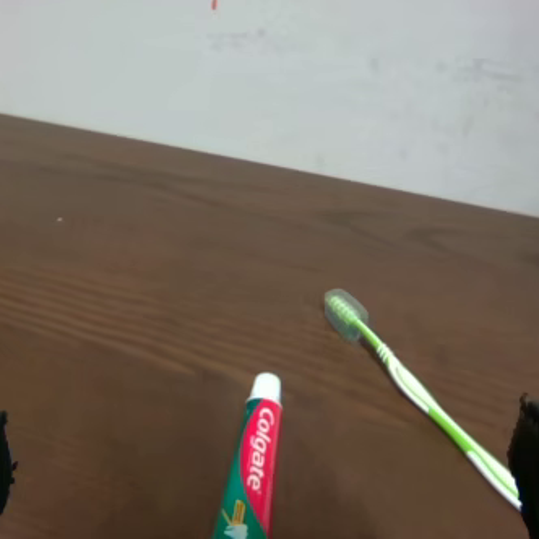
Seen from the wrist camera, the red-and-green toothpaste tube at (x=244, y=515) sits off the gripper axis vertically, at 5.5 inches down.
Right now, the green toothbrush at (x=346, y=312) is 11.0 inches from the gripper tips.
The left/right gap between the gripper fingers and the red-and-green toothpaste tube at (x=244, y=515) measures 0.1 inches to the left.
